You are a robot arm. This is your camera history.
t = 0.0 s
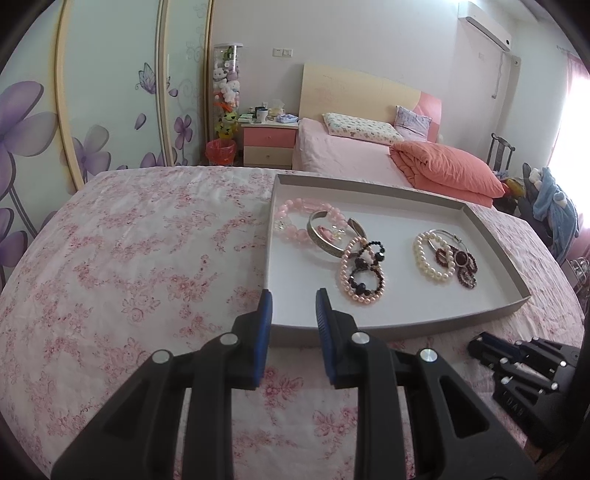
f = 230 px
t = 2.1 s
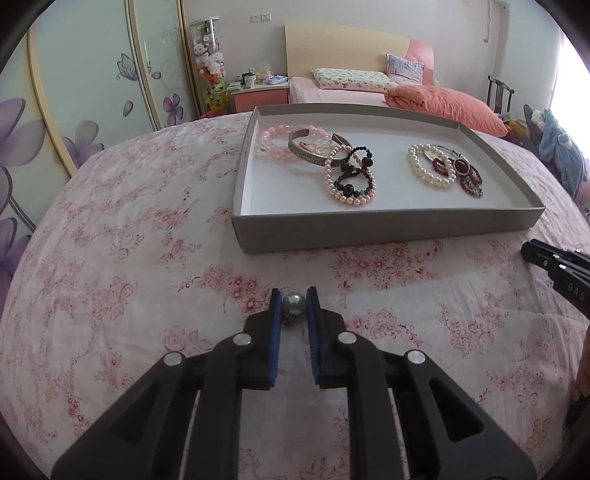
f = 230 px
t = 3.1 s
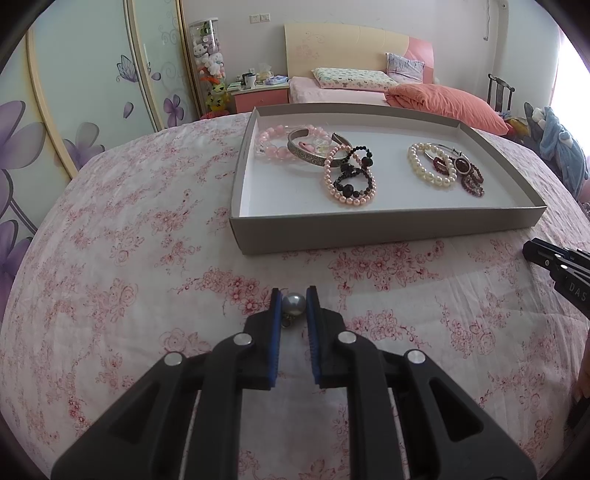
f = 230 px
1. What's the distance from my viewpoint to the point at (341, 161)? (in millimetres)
About 199 mm
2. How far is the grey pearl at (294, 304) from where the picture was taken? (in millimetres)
About 117 mm
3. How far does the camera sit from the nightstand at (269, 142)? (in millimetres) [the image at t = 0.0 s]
About 1756 mm
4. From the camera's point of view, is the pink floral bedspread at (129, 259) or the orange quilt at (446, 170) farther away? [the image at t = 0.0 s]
The orange quilt
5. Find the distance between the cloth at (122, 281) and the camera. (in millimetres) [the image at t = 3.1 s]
About 137 mm
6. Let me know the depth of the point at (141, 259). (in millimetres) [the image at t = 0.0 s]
About 196 mm
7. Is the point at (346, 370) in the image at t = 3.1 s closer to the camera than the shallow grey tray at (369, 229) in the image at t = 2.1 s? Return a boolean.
True
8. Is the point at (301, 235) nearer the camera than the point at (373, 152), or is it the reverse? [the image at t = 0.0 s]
The point at (301, 235)
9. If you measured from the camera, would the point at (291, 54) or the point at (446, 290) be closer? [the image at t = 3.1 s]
The point at (446, 290)
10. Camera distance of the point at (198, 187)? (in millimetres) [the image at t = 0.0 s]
About 309 mm
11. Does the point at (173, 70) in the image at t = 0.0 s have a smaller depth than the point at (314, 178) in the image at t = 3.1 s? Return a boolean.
False
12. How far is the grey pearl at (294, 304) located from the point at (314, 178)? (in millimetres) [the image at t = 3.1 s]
About 122 mm
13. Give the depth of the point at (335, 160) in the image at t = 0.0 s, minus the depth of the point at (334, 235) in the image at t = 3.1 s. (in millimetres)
1075 mm
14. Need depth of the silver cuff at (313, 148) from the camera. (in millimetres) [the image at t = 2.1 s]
About 213 mm
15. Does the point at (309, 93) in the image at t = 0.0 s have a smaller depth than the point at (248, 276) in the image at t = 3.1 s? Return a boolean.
False
